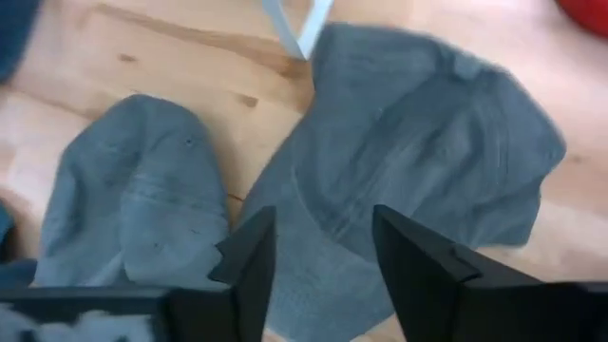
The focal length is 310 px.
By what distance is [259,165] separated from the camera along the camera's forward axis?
0.877ft

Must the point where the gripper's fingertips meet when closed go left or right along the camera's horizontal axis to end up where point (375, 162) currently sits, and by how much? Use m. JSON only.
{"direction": "right", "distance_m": 0.034}

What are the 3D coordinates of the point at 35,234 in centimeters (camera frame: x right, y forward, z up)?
(-27.1, 31.0, -6.6)

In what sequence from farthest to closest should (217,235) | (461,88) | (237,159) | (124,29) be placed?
1. (124,29)
2. (237,159)
3. (217,235)
4. (461,88)

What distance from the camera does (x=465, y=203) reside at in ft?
0.598

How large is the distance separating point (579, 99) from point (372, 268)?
0.193 metres

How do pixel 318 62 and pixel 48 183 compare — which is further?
pixel 48 183

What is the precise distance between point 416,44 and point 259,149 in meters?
0.147

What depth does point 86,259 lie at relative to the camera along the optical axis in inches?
10.14

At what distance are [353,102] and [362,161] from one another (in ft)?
0.126

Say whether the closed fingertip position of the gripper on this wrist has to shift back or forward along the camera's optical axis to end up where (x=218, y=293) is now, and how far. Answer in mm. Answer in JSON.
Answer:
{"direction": "back", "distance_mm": 57}

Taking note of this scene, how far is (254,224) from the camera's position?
0.286 ft

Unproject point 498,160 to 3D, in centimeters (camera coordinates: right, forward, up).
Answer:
(11.4, 17.9, 0.5)

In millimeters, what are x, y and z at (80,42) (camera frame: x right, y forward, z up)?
(-242, 332, 138)

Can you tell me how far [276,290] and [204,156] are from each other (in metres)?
0.112

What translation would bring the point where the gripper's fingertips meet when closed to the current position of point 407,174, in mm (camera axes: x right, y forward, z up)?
(52, 75, 16)

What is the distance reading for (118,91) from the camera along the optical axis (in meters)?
0.311

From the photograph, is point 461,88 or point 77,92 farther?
point 77,92

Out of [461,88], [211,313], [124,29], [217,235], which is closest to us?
[211,313]

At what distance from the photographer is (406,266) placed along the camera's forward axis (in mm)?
81

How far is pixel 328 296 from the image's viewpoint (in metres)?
0.202

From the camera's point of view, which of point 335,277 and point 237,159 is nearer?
point 335,277

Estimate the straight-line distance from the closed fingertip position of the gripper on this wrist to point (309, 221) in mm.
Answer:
93

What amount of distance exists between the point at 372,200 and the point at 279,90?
5.40 inches

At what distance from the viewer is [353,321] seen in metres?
0.208

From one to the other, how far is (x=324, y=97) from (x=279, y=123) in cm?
8.0

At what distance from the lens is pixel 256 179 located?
267 mm
